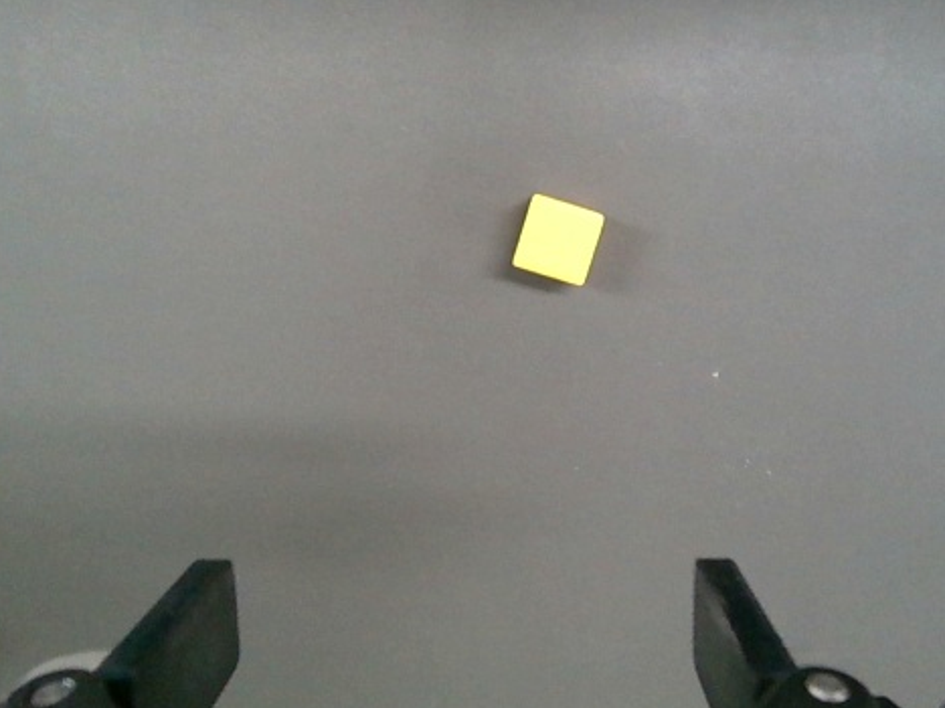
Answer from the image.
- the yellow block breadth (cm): 4.8
